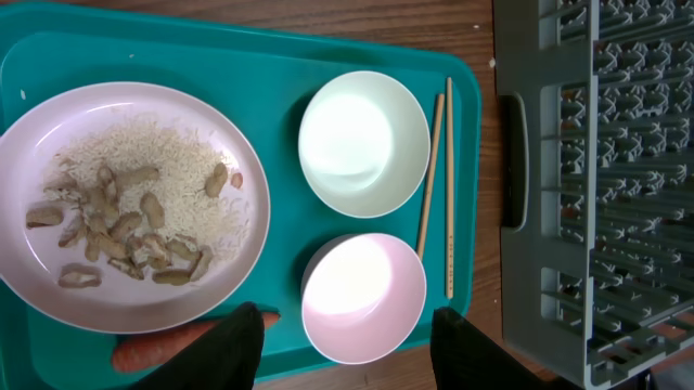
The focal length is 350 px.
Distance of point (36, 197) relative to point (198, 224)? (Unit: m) It comes to 0.107 meters.
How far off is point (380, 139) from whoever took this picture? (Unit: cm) Its depth is about 34.1 centimeters.
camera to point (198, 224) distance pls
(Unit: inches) Around 11.2 inches.
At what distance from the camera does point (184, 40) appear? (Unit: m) 0.270 meters or so.
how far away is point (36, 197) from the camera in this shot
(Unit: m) It's roughly 0.243 meters from the lens.
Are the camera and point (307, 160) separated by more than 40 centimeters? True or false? False.
